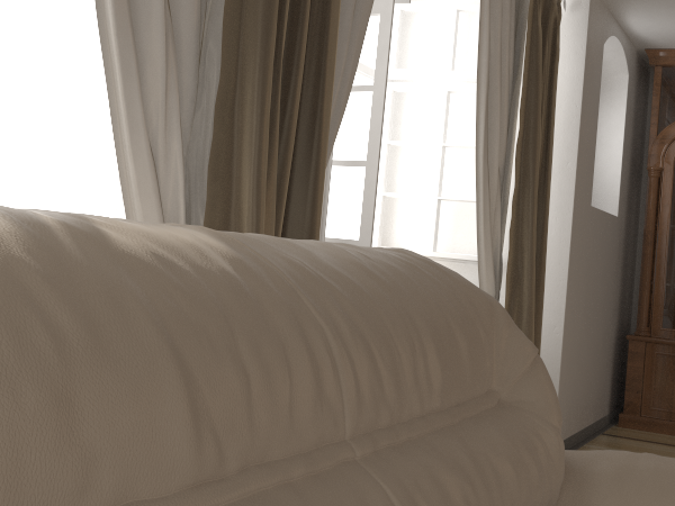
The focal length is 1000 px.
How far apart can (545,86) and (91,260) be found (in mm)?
3950

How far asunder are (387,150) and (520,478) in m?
3.78

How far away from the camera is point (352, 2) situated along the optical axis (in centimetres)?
277

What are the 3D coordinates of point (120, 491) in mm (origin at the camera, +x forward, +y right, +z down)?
(776, -166, 182)

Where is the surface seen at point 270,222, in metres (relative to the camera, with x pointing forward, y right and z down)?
(2.26, -0.15, -0.07)

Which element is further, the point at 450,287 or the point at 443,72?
the point at 443,72

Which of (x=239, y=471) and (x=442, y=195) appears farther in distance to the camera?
(x=442, y=195)

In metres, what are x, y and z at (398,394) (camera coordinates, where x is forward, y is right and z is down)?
(1.29, 0.08, 0.18)

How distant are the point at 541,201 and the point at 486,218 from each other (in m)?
0.56

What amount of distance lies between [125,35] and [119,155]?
24 centimetres

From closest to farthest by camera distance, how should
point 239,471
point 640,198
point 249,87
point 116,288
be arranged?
point 116,288 < point 239,471 < point 249,87 < point 640,198

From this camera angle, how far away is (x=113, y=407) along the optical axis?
30.8 inches

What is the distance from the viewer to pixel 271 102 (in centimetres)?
227

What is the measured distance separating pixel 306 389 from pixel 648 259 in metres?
5.33

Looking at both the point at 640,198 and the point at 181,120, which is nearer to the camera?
the point at 181,120

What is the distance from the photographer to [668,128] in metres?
6.03

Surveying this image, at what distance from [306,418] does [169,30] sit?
1206mm

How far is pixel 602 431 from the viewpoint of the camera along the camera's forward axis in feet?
19.0

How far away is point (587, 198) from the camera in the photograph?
201 inches

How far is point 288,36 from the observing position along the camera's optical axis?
7.98 feet

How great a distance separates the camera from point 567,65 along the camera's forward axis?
4.87m

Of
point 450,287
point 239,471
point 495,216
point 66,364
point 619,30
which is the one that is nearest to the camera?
point 66,364

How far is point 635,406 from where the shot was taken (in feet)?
19.8
